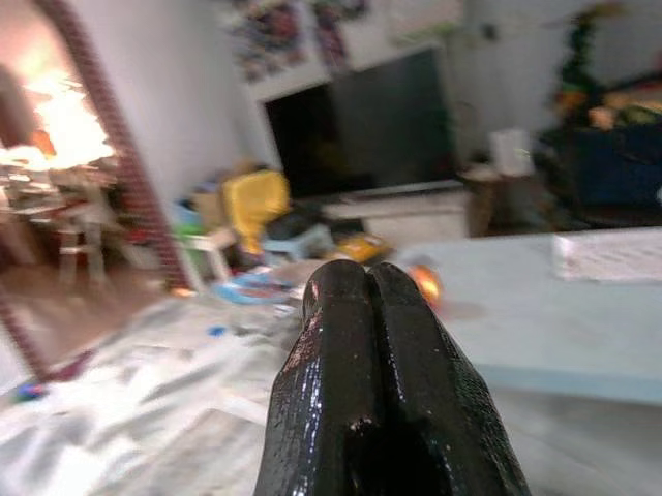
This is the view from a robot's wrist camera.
1. I'm wondering how far the spot at column 338, row 301 is from the spot at column 328, row 338. (in m)
0.011 meters
2. How far is the spot at column 402, row 336 from me, looking through this camera (m)?
0.067 meters
3. Looking at this photo, what's the depth of the spot at column 338, row 301 (m)?
0.075 meters
4. camera to the spot at column 629, row 475 distance pls
(in m)
0.869 meters
5. Judging by depth only, is the spot at column 475, row 315 nearer to the viewer than the spot at column 363, row 342?
no
6. Quick one: depth of the spot at column 328, row 338 (m)?
0.065 meters
7. What's the straight distance from the spot at column 402, row 336 over to the spot at column 412, row 355 (m)?
0.004 meters
8. Let me know the depth of the spot at column 412, row 355. (in m)
0.063 meters
